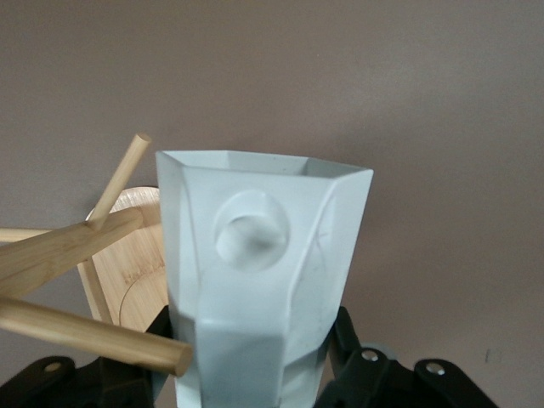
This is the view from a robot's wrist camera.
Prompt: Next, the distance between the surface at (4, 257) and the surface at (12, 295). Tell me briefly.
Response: My estimate is 17 millimeters.

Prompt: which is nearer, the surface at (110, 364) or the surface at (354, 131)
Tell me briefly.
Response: The closer one is the surface at (110, 364).

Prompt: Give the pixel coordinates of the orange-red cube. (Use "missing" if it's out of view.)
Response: missing

